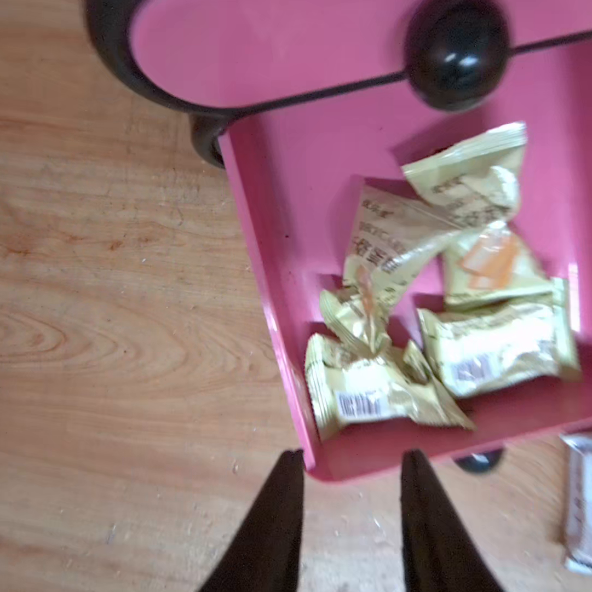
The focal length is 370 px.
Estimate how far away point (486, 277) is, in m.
0.18
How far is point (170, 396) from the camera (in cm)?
24.5
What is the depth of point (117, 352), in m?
0.25
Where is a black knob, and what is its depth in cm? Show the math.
Pixel: (456, 51)
Edge pixels: (416, 9), (495, 88)
Span in the image = sqrt((495 - 416)^2 + (88 - 9)^2) = 112 px
True span ≈ 3.2 cm
Depth = focal length * true span / span in the image = 370 * 3.2 / 112 = 10.6 cm
